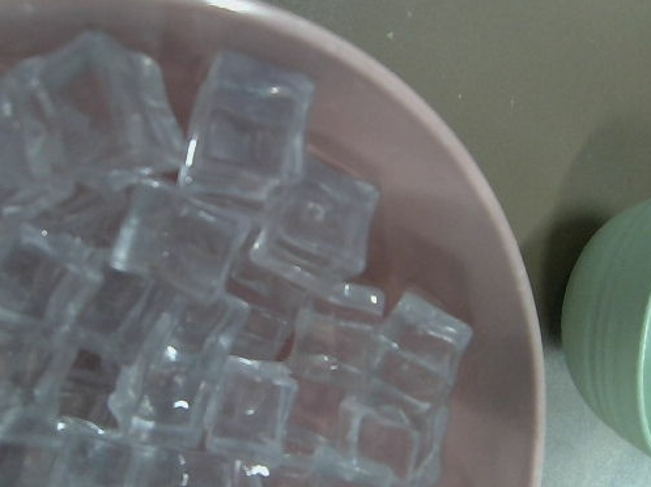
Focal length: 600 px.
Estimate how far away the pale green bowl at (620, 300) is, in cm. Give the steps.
Real size ≈ 10.1 cm
Opposite edges: (619, 214), (619, 434)
Apparent size = 434 - 214 = 220 px
Depth = focal length * real size / apparent size = 600 * 10.1 / 220 = 27.5 cm
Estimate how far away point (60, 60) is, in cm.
10.3
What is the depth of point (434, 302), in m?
0.157
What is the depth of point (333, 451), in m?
0.160
